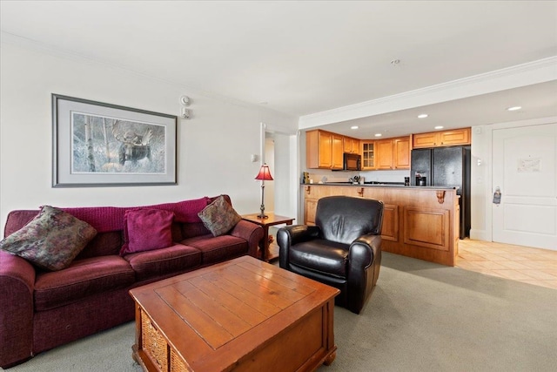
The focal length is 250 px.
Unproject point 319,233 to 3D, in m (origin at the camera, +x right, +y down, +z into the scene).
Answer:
(0.49, 0.55, 2.90)

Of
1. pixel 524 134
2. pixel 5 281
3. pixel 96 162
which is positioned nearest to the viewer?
pixel 5 281

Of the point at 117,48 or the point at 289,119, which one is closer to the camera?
the point at 117,48

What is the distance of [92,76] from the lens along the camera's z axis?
2.59 m

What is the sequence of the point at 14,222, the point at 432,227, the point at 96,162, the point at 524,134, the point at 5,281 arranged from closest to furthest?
the point at 5,281
the point at 14,222
the point at 96,162
the point at 432,227
the point at 524,134

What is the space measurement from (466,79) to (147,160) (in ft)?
12.8

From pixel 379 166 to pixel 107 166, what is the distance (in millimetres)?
5541

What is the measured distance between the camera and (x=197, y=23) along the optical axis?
1.98 metres

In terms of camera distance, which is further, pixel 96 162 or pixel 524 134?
pixel 524 134

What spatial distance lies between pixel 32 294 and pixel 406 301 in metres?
2.86

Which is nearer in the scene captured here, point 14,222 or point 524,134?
point 14,222

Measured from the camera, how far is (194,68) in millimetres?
2764

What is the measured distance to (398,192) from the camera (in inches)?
145

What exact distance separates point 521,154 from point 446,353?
4.26m

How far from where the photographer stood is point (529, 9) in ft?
5.79

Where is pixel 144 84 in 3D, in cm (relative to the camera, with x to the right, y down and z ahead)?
(-160, -121, 295)

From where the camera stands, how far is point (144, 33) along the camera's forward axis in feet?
6.91

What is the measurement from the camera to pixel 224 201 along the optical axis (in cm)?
315

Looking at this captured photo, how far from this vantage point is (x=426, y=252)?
342 cm

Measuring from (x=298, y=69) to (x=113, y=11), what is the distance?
5.65ft

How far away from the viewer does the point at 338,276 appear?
7.16 feet

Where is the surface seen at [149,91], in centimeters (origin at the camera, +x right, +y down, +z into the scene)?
(-157, -115, 299)

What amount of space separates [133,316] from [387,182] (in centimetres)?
589
